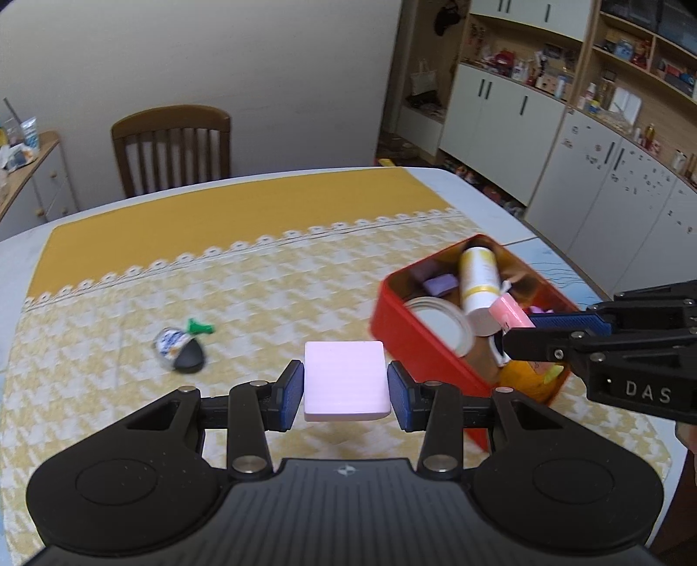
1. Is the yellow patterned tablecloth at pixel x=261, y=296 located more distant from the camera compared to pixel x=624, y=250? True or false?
False
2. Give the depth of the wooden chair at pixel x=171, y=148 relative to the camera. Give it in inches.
Around 36.1in
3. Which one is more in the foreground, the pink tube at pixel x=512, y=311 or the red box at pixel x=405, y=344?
The pink tube
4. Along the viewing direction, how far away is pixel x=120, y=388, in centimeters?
Around 23.5cm
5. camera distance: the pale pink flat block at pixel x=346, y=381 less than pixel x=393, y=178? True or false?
True
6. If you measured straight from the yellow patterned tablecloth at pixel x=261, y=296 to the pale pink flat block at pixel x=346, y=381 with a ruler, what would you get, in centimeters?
Around 21.1cm
